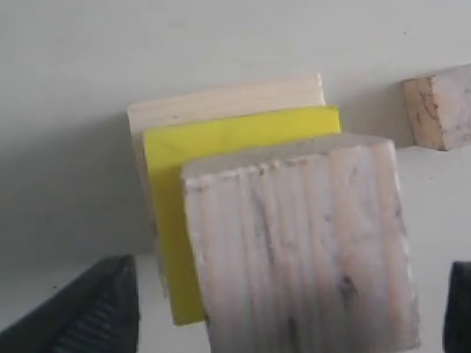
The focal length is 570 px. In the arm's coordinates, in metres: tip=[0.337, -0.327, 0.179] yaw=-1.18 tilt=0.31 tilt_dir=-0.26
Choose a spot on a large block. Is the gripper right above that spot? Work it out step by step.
Large block: pixel (297, 230)
Going straight down, the gripper lands at: (294, 289)
Offset right in the image ≈ 0.000 m
Offset up in the image ≈ 0.014 m
Image right, in the arm's axes = (cos(yaw), sin(yaw)) = (cos(-1.18), sin(-1.18)) = (0.381, -0.925)
Image up, in the arm's axes = (-sin(yaw), cos(yaw)) = (0.925, 0.381)
Move = offset right × image right + offset up × image up = 0.000 × (0.381, -0.925) + 0.014 × (0.925, 0.381) = (0.013, 0.005) m
Goal = tip + move = (0.337, -0.327) + (0.013, 0.005) = (0.350, -0.322) m
Length of the move = √(0.013² + 0.005²) = 0.014 m
Lined up (within 0.02 m)? 0.014 < 0.02, so yes
